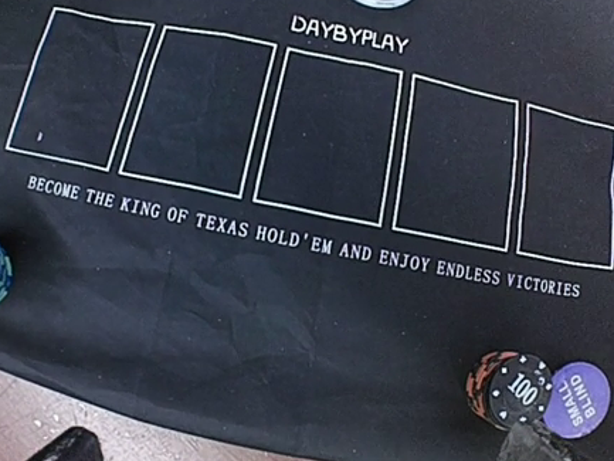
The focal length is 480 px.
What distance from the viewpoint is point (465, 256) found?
0.853 feet

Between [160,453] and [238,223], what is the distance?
13.3cm

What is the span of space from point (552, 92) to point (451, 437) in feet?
0.723

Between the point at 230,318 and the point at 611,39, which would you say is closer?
the point at 230,318

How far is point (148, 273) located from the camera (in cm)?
24.4

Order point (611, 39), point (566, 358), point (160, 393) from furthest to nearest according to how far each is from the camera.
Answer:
point (611, 39) → point (566, 358) → point (160, 393)

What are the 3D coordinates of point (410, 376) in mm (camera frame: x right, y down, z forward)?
(56, 79, 248)

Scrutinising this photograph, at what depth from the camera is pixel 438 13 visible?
0.280 m

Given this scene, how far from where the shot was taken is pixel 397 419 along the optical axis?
0.799ft

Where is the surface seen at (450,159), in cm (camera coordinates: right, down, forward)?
(8.3, -4.0, 26.7)

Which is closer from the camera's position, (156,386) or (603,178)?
(156,386)

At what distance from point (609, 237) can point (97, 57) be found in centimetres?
33.6

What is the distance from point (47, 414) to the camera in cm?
23.0

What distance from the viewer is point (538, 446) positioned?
0.082 metres

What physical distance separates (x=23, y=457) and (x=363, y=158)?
26.3 cm

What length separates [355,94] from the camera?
26.9cm

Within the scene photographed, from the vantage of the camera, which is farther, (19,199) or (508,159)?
(508,159)

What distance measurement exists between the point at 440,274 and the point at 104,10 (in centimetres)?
25.6

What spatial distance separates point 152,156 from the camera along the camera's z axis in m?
0.253

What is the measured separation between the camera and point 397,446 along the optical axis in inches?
9.50

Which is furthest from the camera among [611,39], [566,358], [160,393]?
[611,39]

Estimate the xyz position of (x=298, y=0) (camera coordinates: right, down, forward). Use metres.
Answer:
(-0.005, -0.142, 0.275)

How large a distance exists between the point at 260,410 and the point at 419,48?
22.8cm
